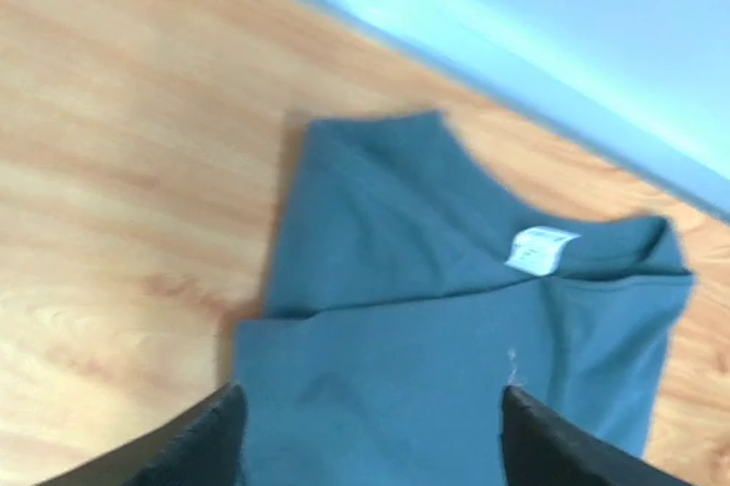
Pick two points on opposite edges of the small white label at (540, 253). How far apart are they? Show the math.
Real size: about 2.6 cm
Edge pixels: (534, 275), (549, 227)
Apparent size = sqrt((549 - 534)^2 + (275 - 227)^2) = 50 px
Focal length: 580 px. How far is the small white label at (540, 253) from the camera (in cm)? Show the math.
Depth = focal length * real size / apparent size = 580 * 2.6 / 50 = 30.2 cm
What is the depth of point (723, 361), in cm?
39.3
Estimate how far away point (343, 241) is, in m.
0.25
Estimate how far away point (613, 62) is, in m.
0.29
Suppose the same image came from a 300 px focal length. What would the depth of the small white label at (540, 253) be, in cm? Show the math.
Depth = focal length * real size / apparent size = 300 * 2.6 / 50 = 15.6 cm
